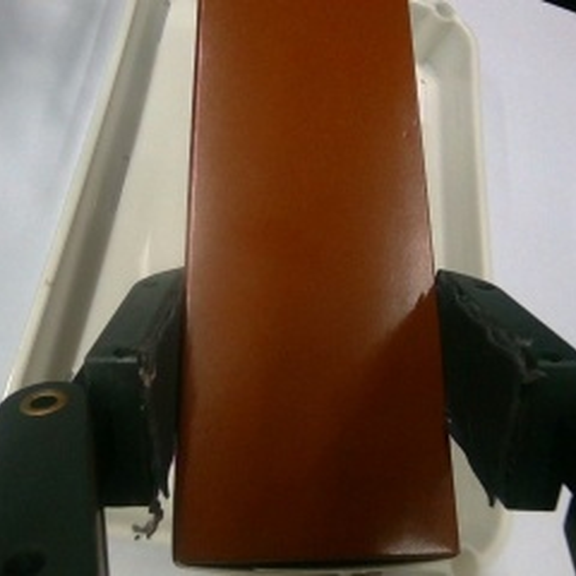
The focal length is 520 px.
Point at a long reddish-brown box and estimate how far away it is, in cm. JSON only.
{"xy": [313, 483], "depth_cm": 7.7}
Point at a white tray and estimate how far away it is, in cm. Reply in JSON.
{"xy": [140, 229], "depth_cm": 26.2}
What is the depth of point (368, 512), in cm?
7.6
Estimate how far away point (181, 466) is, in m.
0.078
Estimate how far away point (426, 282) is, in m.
0.087
